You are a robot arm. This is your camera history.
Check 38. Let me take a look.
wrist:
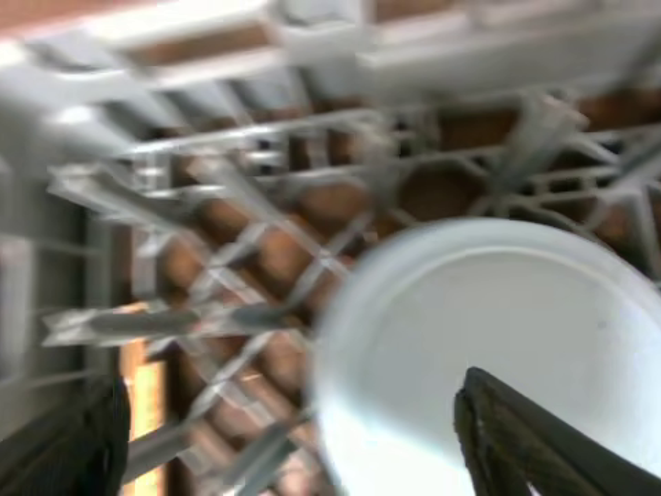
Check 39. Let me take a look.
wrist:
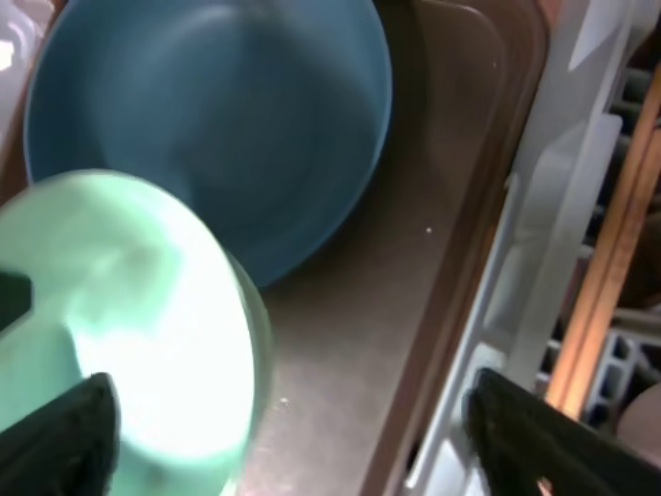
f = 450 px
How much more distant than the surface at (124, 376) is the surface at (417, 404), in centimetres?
Roughly 6.7 cm.

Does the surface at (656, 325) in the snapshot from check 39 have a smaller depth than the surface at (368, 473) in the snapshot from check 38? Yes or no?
No.

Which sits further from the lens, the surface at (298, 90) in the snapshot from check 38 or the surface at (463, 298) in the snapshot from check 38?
The surface at (298, 90) in the snapshot from check 38.

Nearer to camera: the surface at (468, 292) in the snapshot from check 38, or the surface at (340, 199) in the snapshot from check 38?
The surface at (468, 292) in the snapshot from check 38.

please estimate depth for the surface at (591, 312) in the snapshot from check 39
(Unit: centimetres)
Roughly 21.3 cm.

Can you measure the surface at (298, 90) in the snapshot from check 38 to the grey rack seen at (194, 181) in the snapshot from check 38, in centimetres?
Roughly 7.6 cm.

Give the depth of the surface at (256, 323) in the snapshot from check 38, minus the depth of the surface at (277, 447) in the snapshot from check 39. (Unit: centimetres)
-8.5 cm.

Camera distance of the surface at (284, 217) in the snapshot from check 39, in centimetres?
Roughly 24.9 cm.

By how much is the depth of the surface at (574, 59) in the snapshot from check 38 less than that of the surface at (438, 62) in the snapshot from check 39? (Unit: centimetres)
6.3 cm.

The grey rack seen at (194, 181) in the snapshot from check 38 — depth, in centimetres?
Roughly 23.7 cm.

